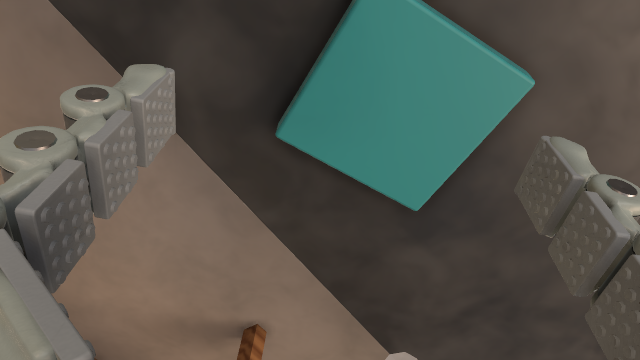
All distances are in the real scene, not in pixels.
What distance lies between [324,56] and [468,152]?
0.273 feet

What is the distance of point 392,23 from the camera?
187 millimetres

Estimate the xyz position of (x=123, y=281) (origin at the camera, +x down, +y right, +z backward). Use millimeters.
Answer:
(316, -611, -1415)

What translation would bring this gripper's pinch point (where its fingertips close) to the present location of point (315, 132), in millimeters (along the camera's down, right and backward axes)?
(-7, -13, -69)

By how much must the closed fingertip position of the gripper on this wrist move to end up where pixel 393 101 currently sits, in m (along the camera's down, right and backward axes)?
(-0.020, 0.022, -0.058)

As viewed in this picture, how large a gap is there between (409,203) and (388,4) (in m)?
0.101

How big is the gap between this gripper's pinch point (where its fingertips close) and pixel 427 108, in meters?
0.072

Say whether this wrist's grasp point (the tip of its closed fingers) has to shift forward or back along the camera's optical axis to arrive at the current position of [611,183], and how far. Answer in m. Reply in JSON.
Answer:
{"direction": "back", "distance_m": 0.026}

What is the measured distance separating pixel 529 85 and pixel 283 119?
111 mm

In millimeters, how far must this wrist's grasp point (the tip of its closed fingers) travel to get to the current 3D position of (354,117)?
65

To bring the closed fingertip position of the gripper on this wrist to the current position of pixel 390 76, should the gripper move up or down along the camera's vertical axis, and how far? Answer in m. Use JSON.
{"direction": "up", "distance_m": 0.030}

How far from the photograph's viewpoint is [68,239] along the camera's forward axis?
9.3 centimetres

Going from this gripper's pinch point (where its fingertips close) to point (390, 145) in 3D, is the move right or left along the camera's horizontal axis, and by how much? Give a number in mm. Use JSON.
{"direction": "right", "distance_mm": 23}

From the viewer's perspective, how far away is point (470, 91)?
0.661 feet

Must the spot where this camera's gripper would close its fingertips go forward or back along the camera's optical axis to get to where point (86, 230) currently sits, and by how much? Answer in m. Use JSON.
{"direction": "back", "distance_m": 0.047}

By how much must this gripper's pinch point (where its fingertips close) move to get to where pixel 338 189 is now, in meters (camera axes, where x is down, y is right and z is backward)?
(0.021, -0.001, -0.104)

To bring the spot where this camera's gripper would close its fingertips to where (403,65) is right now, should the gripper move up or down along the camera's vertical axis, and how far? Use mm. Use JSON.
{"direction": "up", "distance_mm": 34}

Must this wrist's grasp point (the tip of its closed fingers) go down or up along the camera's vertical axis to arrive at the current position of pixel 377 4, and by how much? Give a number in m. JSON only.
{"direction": "up", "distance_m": 0.055}

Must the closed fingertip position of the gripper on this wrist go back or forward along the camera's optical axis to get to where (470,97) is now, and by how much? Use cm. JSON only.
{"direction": "forward", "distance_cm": 5.5}

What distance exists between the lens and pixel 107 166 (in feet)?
0.345
